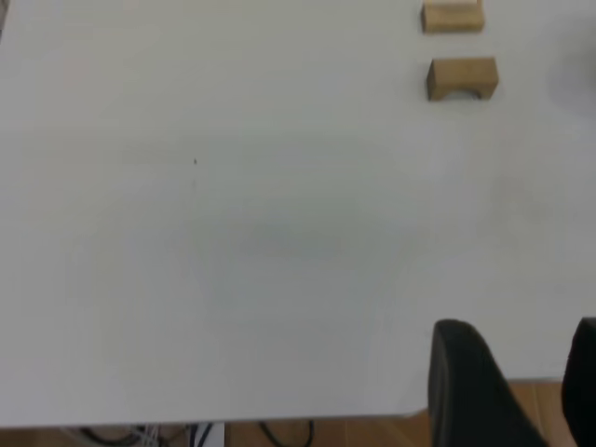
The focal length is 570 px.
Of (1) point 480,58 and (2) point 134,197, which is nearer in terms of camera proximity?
(2) point 134,197

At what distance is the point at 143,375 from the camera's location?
47.2 centimetres

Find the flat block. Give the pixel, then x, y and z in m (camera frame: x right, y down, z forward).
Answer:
(452,18), at (0.156, -0.225, 0.609)

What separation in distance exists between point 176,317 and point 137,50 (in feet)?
0.984

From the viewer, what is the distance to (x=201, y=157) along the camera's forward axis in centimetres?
55.7

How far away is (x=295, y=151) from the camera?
0.559 meters

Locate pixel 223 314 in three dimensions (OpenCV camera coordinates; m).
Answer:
(-0.070, 0.073, 0.492)

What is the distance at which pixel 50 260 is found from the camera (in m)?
0.515

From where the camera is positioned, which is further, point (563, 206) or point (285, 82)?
point (285, 82)

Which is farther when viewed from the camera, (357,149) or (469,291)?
(357,149)

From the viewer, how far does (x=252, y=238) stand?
1.708ft

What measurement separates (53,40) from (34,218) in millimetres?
213

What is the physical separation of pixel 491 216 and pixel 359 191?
0.122 metres

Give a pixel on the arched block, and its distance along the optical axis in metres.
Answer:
[461, 78], 0.555 metres

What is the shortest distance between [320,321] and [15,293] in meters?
0.267

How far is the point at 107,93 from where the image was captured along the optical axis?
589 mm

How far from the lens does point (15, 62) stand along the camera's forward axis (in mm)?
608

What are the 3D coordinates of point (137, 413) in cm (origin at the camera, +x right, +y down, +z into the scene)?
(-13.3, 14.6, 46.0)

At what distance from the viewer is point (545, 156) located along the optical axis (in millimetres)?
553
